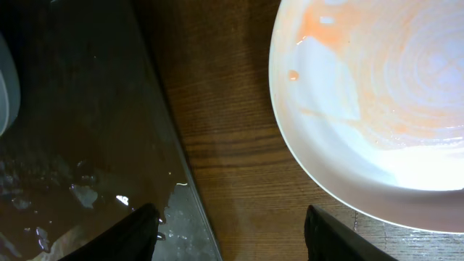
Input: In the wrist cam view, is the plate seen at (366, 56) up or down from where the gripper points, and by how much? Measure in cm. Reply in plain English.
Output: Move 5.4 cm up.
Input: Is the plate seen at (366, 56) leftwards compared to the claw?
Output: nope
